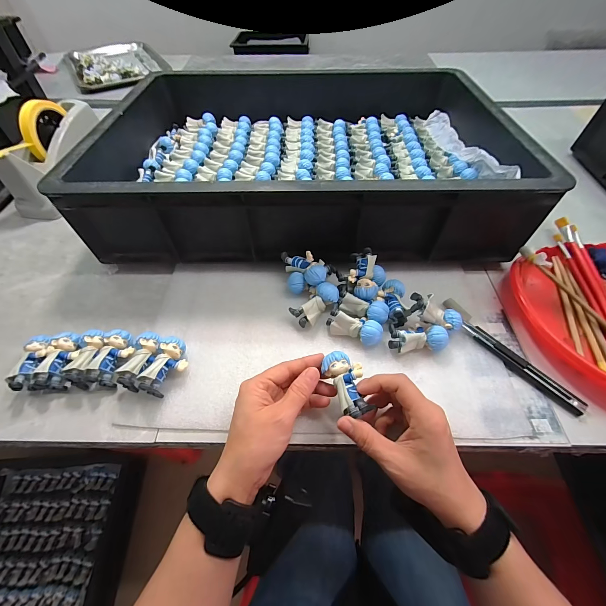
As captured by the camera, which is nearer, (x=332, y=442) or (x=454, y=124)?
(x=332, y=442)

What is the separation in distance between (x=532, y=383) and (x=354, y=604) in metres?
0.368

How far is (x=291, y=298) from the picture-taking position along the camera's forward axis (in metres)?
0.374

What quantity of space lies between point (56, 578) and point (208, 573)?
0.896 m

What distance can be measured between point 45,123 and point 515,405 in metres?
0.788

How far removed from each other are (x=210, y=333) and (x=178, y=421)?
0.101 meters

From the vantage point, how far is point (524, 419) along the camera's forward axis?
28.5 centimetres

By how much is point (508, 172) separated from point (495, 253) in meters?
0.105

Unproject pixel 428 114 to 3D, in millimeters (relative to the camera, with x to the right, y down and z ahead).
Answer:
(248, -372, 565)

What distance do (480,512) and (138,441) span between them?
305mm

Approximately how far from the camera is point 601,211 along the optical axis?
0.482 metres

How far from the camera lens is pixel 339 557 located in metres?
0.397

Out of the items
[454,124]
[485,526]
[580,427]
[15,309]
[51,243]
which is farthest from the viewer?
[454,124]

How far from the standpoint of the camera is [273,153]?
0.490 m

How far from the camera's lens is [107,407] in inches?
11.78

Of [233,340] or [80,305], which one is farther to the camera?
[80,305]

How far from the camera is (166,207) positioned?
1.090 ft

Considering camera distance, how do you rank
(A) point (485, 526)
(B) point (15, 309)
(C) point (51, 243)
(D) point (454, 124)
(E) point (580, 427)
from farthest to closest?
1. (D) point (454, 124)
2. (C) point (51, 243)
3. (B) point (15, 309)
4. (E) point (580, 427)
5. (A) point (485, 526)

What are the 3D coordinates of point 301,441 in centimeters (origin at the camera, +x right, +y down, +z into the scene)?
(-0.1, 13.4, 27.8)

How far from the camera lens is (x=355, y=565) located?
1.394 feet

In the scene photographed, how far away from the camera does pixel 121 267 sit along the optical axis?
0.409 meters

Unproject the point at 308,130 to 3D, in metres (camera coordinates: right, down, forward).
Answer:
(0.010, -0.329, 0.547)

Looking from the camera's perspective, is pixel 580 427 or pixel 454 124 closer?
pixel 580 427
